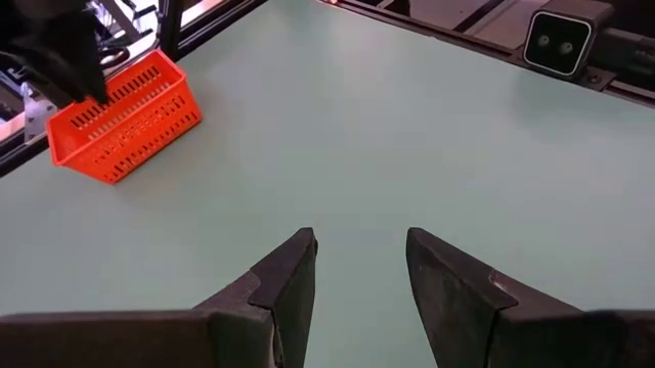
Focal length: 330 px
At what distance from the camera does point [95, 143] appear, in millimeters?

314mm

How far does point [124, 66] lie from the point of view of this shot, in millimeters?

474mm

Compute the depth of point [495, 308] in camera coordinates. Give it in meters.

0.058m

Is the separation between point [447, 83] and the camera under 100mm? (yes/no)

no

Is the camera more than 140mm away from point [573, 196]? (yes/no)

yes

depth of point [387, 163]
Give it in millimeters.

265mm

